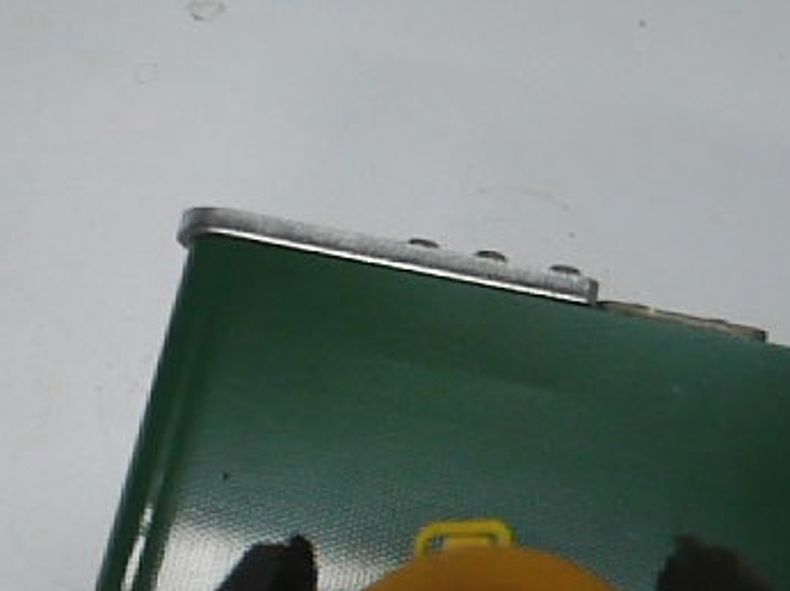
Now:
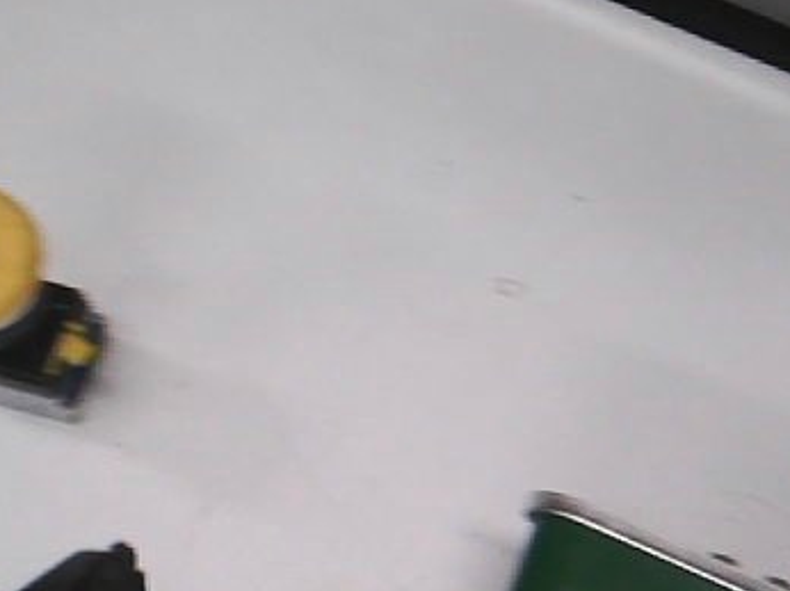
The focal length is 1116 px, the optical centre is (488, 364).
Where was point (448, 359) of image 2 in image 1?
[140, 109]
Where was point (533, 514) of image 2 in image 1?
[184, 237]
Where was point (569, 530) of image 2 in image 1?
[226, 246]
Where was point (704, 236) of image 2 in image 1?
out of view
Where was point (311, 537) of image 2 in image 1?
[14, 340]
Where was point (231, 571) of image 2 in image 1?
out of view
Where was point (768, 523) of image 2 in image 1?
[541, 215]
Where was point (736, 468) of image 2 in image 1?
[496, 163]
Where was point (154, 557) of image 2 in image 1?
out of view
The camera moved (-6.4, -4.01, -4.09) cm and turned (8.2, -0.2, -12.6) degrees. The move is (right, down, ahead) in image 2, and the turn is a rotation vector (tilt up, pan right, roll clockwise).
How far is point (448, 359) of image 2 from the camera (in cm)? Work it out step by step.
Same point in image 1: (140, 109)
Lens distortion: small
Without the rotation = (140, 109) rotated by (-8.2, 0.2, 12.6) degrees = (198, 205)
Disparity in x = 198 - 448 = -250 px
Pixels from centre = 198 - 488 = -290 px
Depth = (focal length * move right - pixels from centre * move ahead) / disparity = (1116 * (-6.4) - (-290) * (-4.09)) / (-250) = (-7142.4 - 1186.1) / (-250) = -8328.5 / (-250) = 33.3 cm
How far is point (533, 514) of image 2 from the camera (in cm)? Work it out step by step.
Same point in image 1: (184, 237)
Lens distortion: small
Without the rotation = (184, 237) rotated by (-8.2, 0.2, 12.6) degrees = (208, 334)
Disparity in x = 208 - 533 = -325 px
Pixels from centre = 208 - 488 = -280 px
Depth = (focal length * move right - pixels from centre * move ahead) / disparity = (1116 * (-6.4) - (-280) * (-4.09)) / (-325) = (-7142.4 - 1145.2) / (-325) = -8287.6 / (-325) = 25.5 cm
